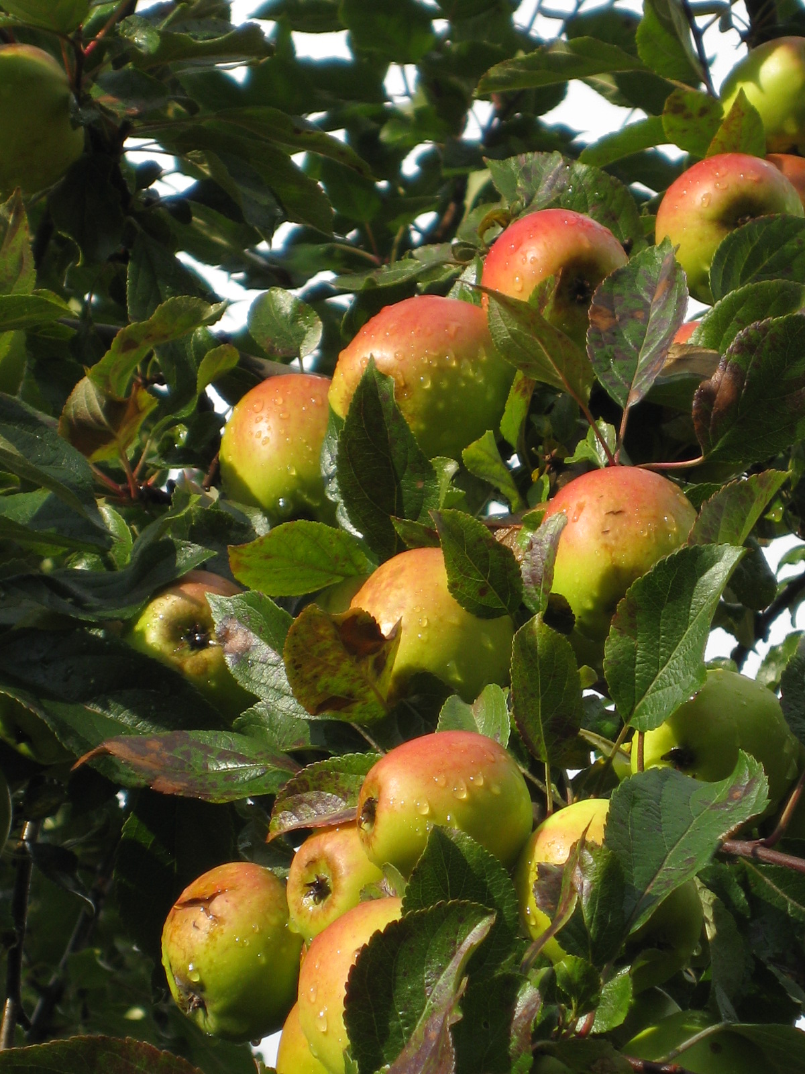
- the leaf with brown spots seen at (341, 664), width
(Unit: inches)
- 1.9 inches
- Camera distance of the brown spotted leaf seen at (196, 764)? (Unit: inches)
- 26.1 inches
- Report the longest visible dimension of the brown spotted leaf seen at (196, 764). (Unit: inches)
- 3.3 inches
